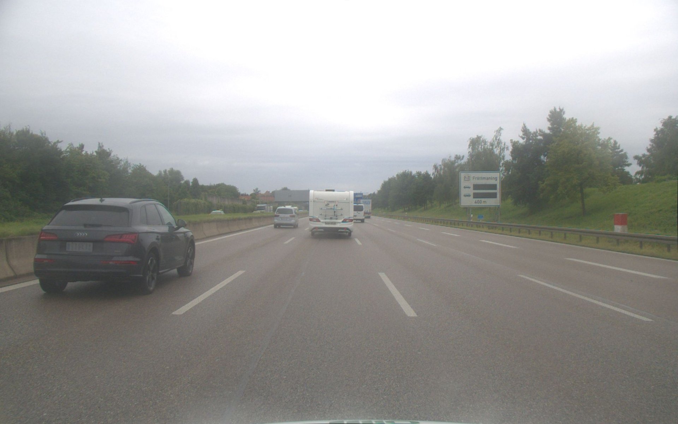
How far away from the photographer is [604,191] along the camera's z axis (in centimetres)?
5316

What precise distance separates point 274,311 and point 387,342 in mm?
2464

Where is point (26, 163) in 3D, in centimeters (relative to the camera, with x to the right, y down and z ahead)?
(-3906, -526, 7006)

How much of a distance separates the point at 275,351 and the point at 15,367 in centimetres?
251

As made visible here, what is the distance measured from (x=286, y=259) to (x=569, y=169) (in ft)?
156

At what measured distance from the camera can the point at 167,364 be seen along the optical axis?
5534 mm

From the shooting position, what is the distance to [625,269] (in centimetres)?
1607

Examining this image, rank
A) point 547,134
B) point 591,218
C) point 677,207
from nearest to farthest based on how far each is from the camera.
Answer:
point 677,207 → point 591,218 → point 547,134

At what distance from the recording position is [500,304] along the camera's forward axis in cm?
963

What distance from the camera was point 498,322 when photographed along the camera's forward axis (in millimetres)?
8059

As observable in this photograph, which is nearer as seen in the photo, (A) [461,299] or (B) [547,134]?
(A) [461,299]

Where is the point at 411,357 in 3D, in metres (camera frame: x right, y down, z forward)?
(0.71, 1.49, 5.98)

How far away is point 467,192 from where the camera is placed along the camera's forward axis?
201 feet

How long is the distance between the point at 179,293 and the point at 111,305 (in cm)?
210

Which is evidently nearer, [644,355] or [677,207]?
[644,355]

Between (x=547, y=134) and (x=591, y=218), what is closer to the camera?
(x=591, y=218)

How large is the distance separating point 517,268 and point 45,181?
7343 cm

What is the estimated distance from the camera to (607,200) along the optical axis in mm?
56743

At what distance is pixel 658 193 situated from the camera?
50.2 m

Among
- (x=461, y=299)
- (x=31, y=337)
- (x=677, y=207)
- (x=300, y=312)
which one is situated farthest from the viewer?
(x=677, y=207)

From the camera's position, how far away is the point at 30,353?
5969 millimetres

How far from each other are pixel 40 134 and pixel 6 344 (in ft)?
246

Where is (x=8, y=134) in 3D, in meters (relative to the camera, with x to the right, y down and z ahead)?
(-42.26, -8.88, 71.65)
